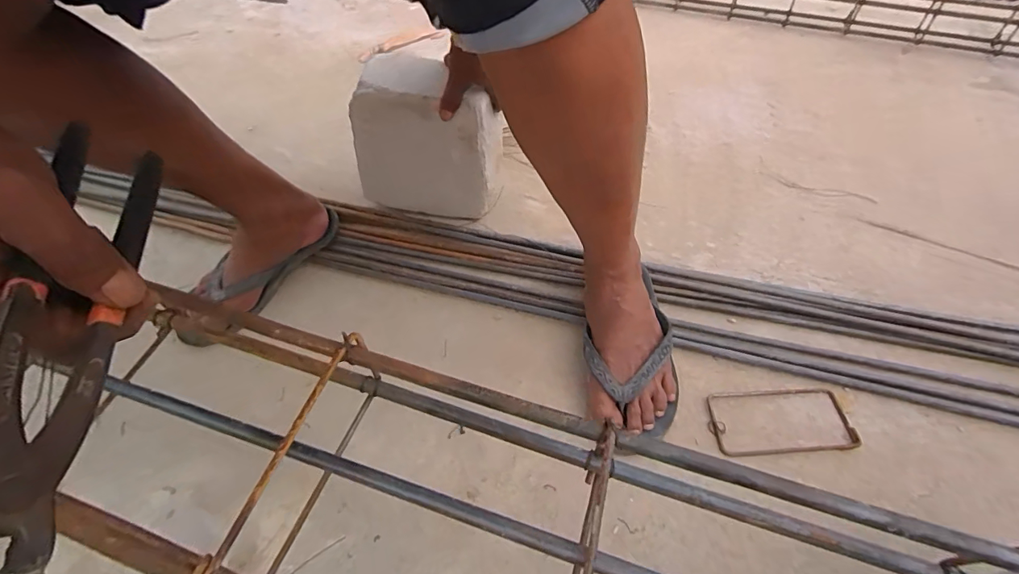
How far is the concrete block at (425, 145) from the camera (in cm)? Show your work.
Opposite edges: (424, 57), (425, 214)
Real size: about 23.5 cm
Size in pixels = sqrt((425 - 424)^2 + (214 - 57)^2) = 157 px
Focal length: about 460 px
Distance = focal length * real size / size in pixels = 460 * 23.5 / 157 = 68.9 cm
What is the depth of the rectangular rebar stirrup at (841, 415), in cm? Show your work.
Opposite edges: (708, 426), (848, 418)
Real size: about 15.8 cm
Size in pixels = sqrt((848 - 708)^2 + (426 - 418)^2) = 140 px
Distance = focal length * real size / size in pixels = 460 * 15.8 / 140 = 51.9 cm
